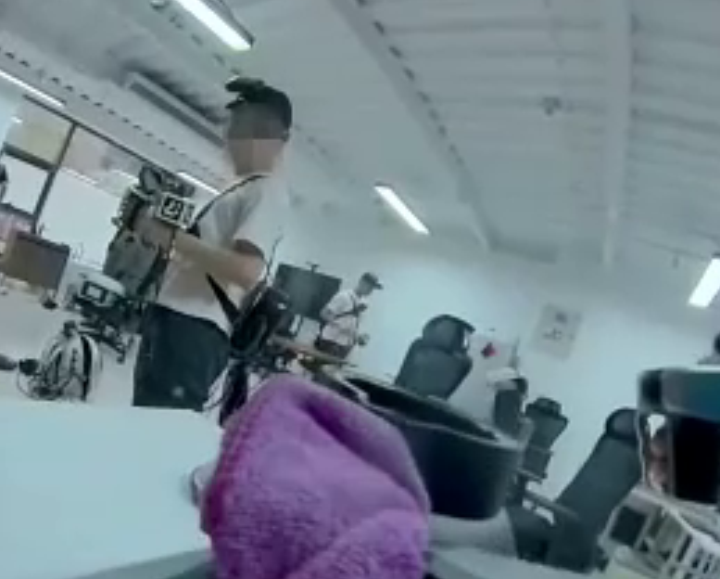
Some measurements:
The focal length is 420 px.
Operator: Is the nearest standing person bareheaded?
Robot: No, that person is wearing a dark cap.
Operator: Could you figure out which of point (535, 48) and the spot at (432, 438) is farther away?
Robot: point (535, 48)
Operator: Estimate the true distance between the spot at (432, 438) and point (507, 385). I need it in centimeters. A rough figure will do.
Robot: 357 cm
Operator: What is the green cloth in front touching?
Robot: The cloth in front is purple, not green, and it's against a dark, rounded object.
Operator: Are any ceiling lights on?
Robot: Yes, several are lit.
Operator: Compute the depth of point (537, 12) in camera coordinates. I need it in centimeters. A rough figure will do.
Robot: 201 cm
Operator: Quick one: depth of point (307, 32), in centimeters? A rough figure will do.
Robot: 275 cm
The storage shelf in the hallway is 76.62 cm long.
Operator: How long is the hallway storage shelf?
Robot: 76.62 cm
